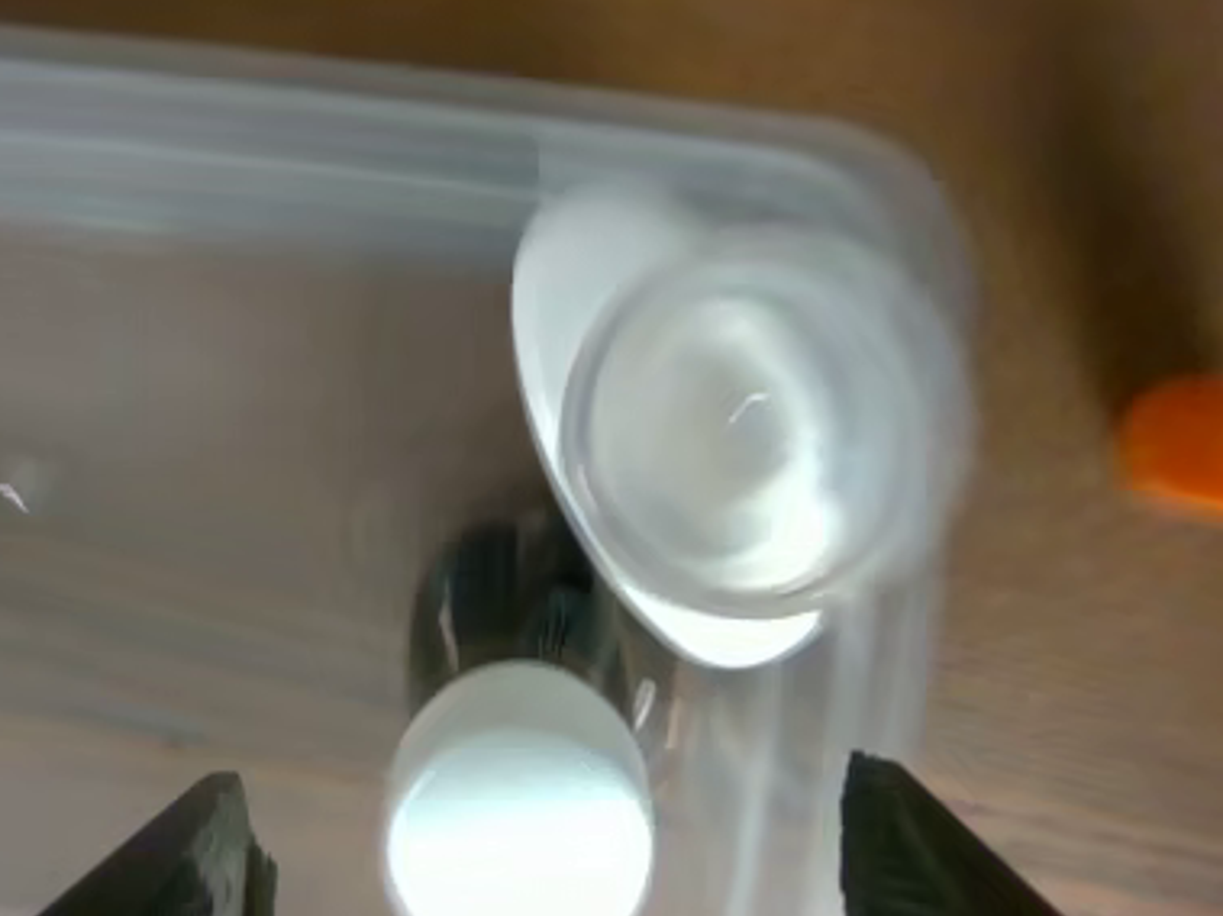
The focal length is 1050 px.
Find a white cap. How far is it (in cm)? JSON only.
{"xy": [517, 807], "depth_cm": 11.6}
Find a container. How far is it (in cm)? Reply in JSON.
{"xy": [1, 398], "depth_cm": 23.2}
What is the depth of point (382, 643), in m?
0.231
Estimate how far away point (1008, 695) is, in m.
0.224
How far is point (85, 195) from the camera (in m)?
0.229
